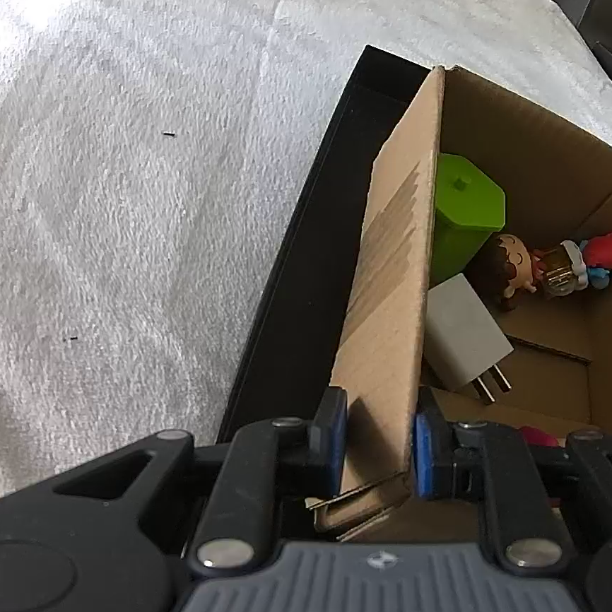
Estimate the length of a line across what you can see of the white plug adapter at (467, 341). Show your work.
Actual size ≈ 3.6 cm
Endpoints: (430, 367), (496, 322)
Apparent size = √((496 - 430)² + (367 - 322)²) = 80 px
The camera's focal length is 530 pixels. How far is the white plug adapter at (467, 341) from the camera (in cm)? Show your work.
Depth = focal length · actual size / apparent size = 530 · 3.6 / 80 = 23.9 cm
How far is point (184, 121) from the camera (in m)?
0.278
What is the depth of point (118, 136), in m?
0.252
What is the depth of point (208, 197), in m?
0.255
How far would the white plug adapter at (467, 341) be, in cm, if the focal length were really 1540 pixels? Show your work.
Depth = focal length · actual size / apparent size = 1540 · 3.6 / 80 = 69.3 cm
